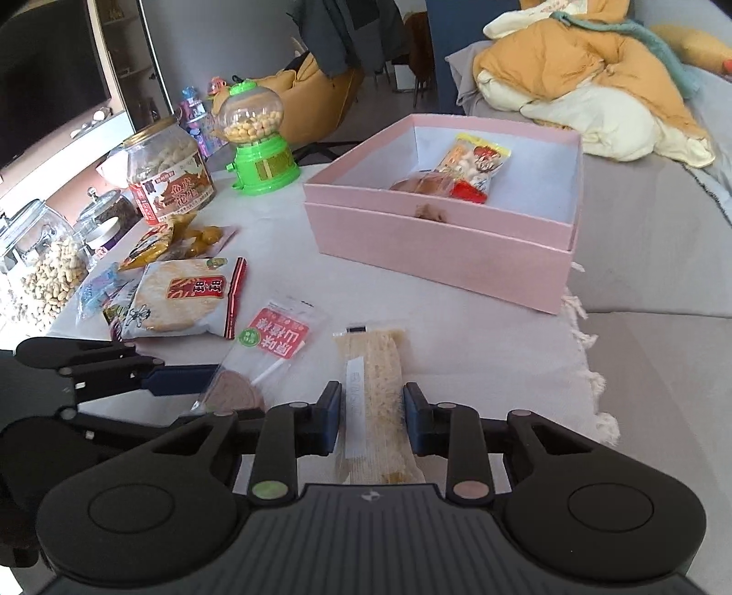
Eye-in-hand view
* **closer: the spot at pixel 247,174 or the bar at 373,389:** The bar at 373,389.
* **foreground pick, the spot at pixel 263,177 vs the spot at pixel 257,278:** The spot at pixel 257,278.
* **depth of the spot at pixel 497,245:** 189 millimeters.
* **the spot at pixel 271,183 distance from viewpoint:** 403 millimeters.
* **camera proximity the spot at pixel 349,259 vs the spot at pixel 399,19:** The spot at pixel 349,259.
* **est. distance the spot at pixel 497,245 to the bar at 373,389:** 115 millimeters.
